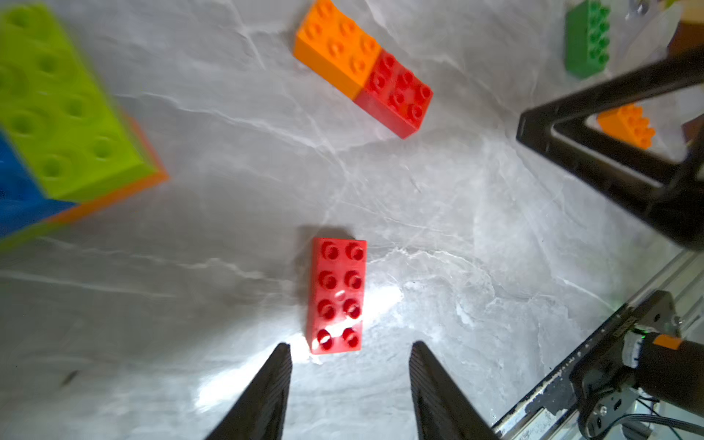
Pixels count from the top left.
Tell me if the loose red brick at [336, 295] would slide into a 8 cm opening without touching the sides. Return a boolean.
True
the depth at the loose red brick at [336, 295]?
About 14.9 cm.
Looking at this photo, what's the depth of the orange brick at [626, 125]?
About 27.3 cm.
